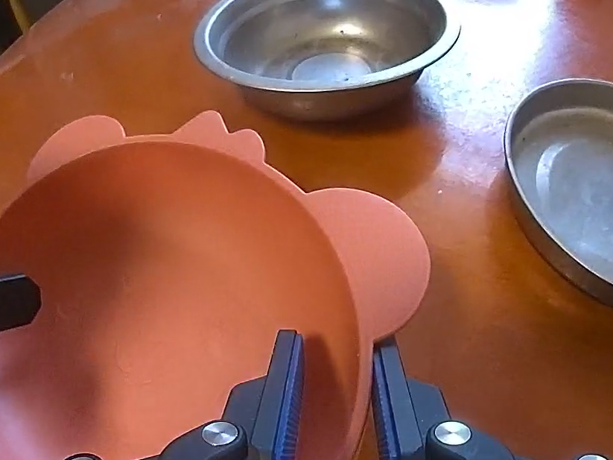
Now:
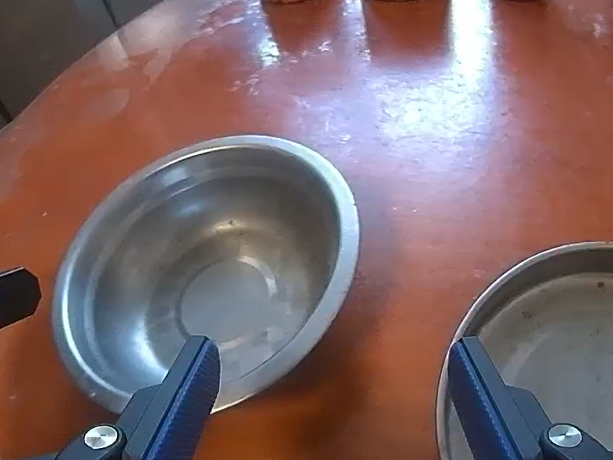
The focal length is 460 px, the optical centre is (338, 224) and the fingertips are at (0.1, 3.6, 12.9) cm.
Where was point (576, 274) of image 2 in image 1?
[603, 109]
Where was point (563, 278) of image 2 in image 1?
[593, 109]
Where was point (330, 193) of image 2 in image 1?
[440, 10]
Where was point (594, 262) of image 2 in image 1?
out of view
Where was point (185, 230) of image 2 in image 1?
[305, 27]
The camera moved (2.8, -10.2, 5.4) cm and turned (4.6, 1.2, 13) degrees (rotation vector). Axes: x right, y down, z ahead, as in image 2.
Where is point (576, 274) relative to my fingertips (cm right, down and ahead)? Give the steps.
Same point in image 1: (603, 109)
Lens distortion: too large to triangulate
Depth by eye ~ 18.0 cm
Right of the camera ~ 10.4 cm
Down from the camera ~ 2.2 cm
Offset = (right, down, depth) - fingertips = (10.4, 2.2, 18.0) - (0.1, 3.6, 12.9) = (10.3, -1.4, 5.1) cm
If I closed now, would that point be between the fingertips? no
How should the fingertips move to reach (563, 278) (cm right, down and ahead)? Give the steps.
Same point in image 1: (593, 109)
Lens distortion: too large to triangulate
Depth by eye ~ 18.2 cm
Right of the camera ~ 9.8 cm
Down from the camera ~ 2.4 cm
Offset = (right, down, depth) - fingertips = (9.8, 2.4, 18.2) - (0.1, 3.6, 12.9) = (9.7, -1.2, 5.3) cm
If I closed now, would that point be between the fingertips? no
